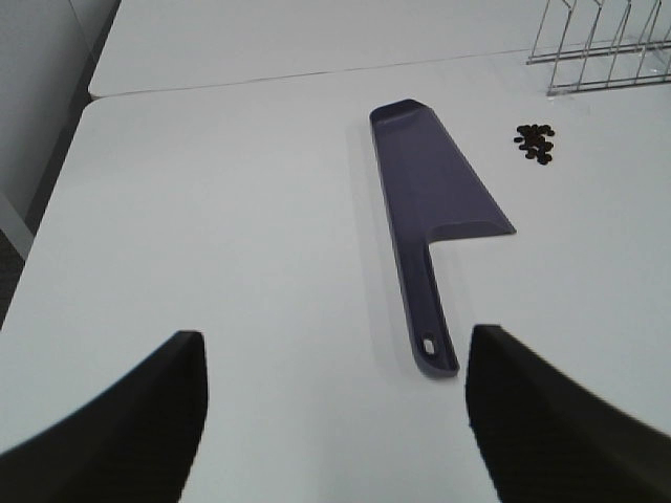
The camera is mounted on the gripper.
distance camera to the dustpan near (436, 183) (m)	0.52
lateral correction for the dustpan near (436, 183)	right
